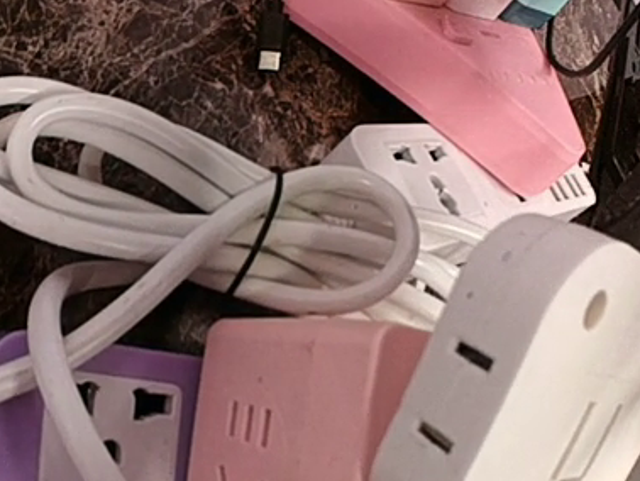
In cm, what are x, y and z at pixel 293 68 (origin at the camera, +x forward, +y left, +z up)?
(21.6, 1.0, 6.6)

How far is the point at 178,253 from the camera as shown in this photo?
0.13 meters

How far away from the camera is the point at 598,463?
92 millimetres

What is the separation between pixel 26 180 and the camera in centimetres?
11.9

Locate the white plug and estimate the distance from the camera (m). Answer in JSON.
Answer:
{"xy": [539, 380], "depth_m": 0.071}

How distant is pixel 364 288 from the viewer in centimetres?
14.8

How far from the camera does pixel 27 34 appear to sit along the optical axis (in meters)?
0.15

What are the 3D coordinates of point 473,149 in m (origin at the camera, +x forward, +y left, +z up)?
(0.216, -0.058, 0.035)

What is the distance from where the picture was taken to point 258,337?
0.12 metres

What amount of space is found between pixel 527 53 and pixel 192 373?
0.20 m

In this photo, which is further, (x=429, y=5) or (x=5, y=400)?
(x=429, y=5)

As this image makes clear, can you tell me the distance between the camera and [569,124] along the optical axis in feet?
0.72

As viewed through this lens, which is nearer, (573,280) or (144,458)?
(573,280)

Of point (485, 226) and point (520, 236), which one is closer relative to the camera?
point (520, 236)

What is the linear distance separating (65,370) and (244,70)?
132mm

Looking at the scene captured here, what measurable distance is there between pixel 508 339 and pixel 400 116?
0.635 feet

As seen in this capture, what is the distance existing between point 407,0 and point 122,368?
0.509 feet

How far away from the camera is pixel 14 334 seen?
111 millimetres

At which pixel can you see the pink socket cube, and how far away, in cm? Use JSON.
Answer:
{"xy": [293, 464], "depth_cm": 10.0}
